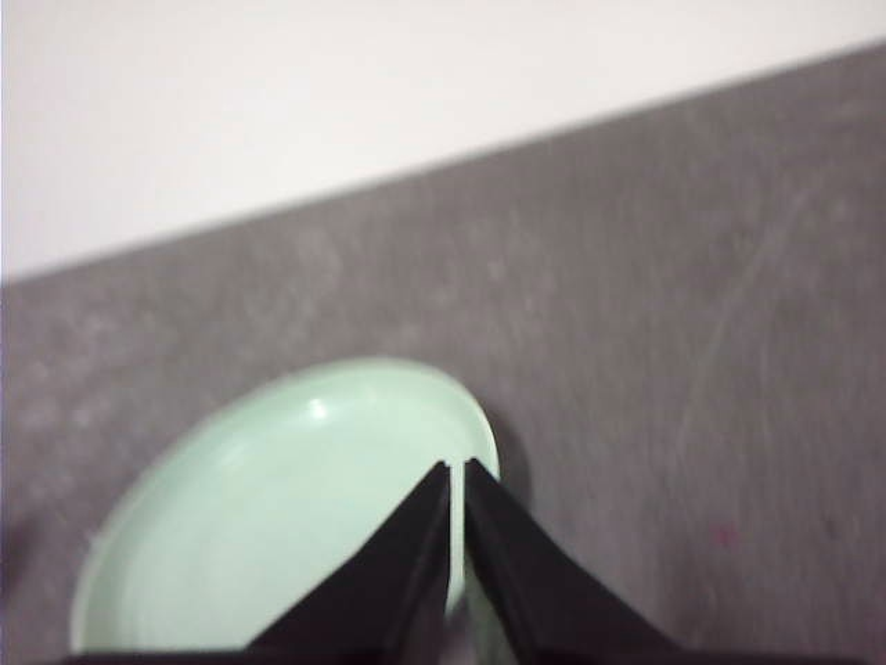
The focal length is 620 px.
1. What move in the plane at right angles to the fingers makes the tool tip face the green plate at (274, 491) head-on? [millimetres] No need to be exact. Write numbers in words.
Left by ninety-six millimetres, down by one hundred twenty-seven millimetres
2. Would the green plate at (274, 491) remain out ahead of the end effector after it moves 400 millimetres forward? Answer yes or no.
No
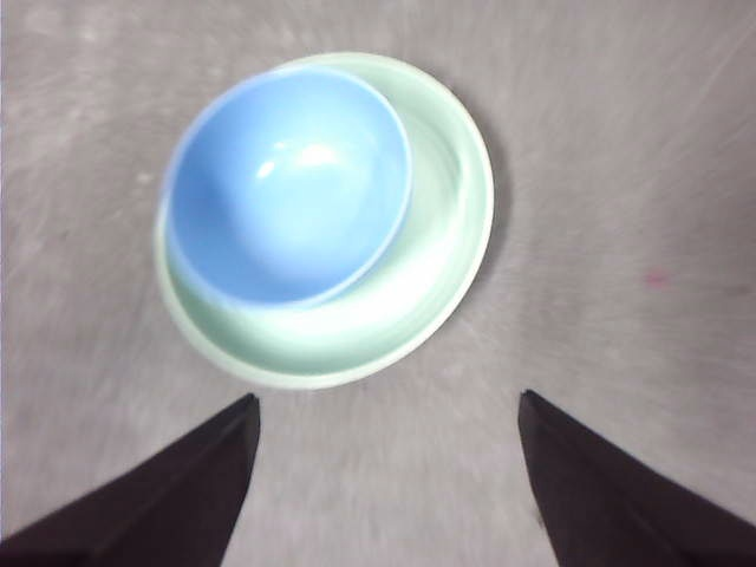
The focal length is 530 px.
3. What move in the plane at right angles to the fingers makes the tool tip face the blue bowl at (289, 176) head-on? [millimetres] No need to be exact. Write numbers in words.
Left by sixty-three millimetres, up by eleven millimetres
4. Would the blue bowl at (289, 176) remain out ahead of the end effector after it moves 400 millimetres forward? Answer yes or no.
No
